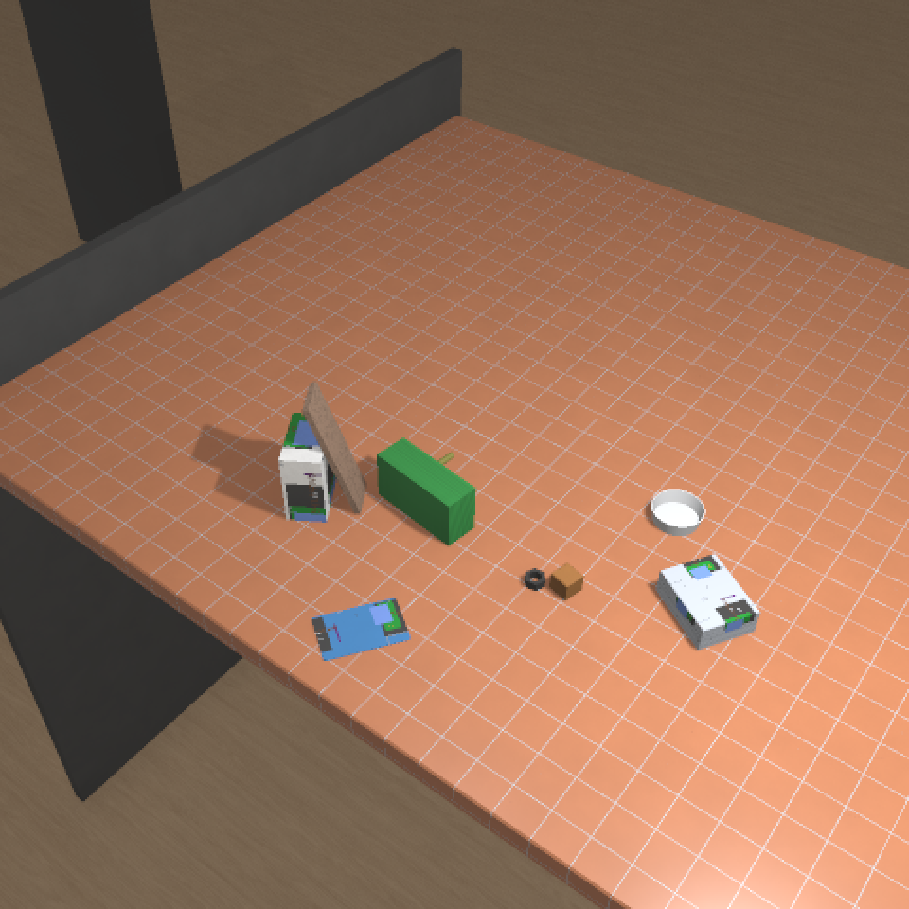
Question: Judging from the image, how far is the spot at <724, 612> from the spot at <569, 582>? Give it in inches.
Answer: 6 inches

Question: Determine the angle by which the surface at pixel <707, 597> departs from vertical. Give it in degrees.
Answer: 90°

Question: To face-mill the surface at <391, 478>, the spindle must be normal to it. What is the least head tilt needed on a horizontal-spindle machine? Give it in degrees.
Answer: 1°

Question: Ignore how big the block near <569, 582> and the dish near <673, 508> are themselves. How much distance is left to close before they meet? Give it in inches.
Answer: 5 inches

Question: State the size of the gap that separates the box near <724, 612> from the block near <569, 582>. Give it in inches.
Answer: 3 inches

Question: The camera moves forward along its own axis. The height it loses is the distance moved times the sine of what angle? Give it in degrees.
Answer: 43°

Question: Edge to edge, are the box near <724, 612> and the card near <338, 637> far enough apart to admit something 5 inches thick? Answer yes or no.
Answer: yes

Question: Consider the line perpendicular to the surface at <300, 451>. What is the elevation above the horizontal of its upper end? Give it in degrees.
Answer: 89°

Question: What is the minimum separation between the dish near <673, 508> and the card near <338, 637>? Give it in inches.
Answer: 11 inches

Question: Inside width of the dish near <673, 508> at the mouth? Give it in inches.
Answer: 2 inches

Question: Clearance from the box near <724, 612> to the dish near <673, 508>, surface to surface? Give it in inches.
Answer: 2 inches

